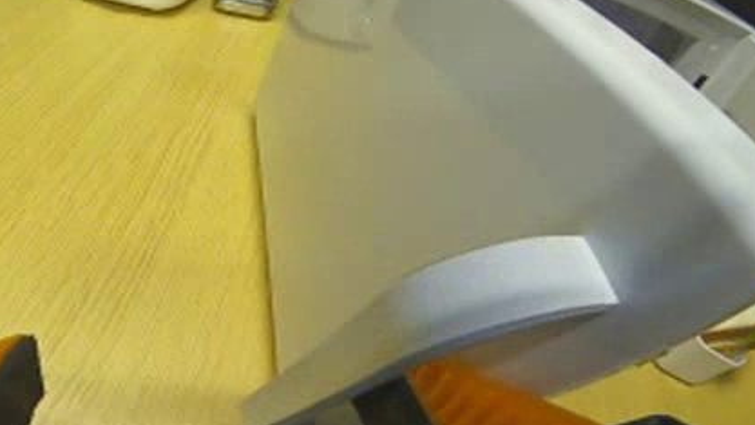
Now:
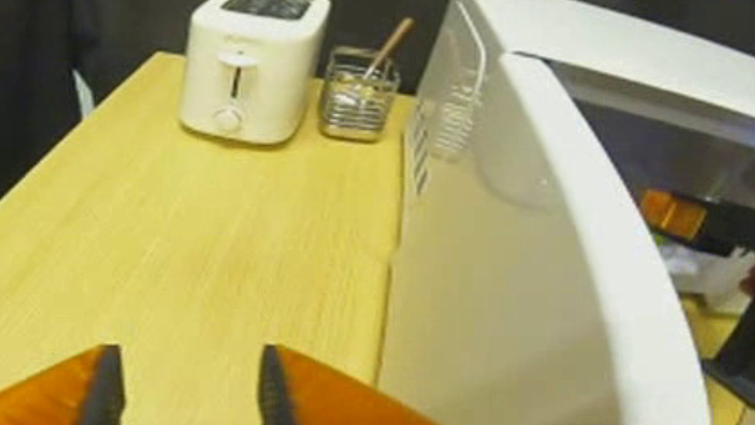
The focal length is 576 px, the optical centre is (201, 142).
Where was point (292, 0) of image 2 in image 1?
out of view
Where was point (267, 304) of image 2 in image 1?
[116, 134]
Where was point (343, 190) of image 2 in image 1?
[225, 55]
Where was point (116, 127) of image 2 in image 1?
out of view
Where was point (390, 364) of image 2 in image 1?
[227, 186]
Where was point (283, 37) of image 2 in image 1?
out of view
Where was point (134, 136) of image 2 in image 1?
out of view
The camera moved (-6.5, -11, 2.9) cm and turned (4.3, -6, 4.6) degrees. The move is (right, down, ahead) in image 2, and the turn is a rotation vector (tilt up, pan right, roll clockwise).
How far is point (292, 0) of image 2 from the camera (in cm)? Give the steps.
In image 1: out of view, so can't triangulate
Estimated depth ≈ 65.1 cm
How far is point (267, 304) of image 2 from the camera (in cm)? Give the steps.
In image 1: (116, 134)
Lens distortion: too large to triangulate
Estimated depth ≈ 40.6 cm
